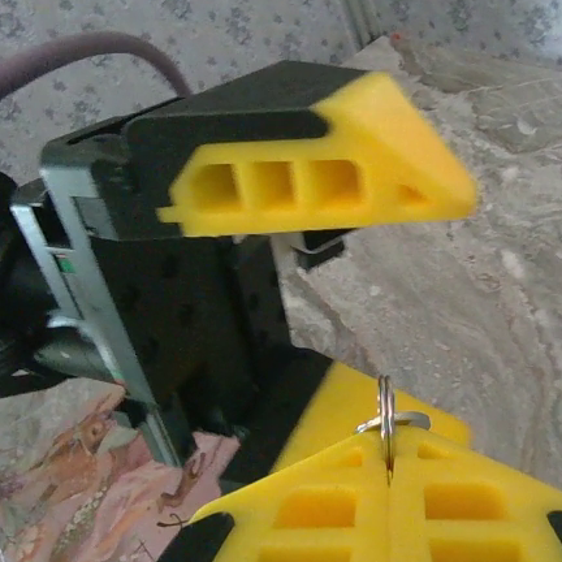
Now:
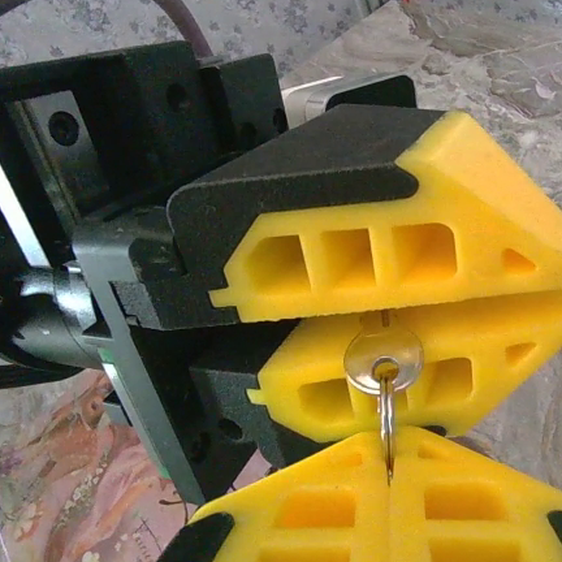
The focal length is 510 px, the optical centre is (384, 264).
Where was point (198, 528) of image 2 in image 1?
on the gripper
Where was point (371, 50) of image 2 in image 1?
hidden
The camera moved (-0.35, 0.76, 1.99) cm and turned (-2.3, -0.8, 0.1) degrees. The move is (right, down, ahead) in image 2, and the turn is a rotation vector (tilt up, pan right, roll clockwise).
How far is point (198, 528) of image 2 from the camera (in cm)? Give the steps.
Same point in image 1: it moves with the camera, so can't triangulate
Depth ≈ 6.1 cm
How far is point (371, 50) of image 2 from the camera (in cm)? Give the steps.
Same point in image 1: hidden, so can't triangulate
Depth ≈ 64.3 cm
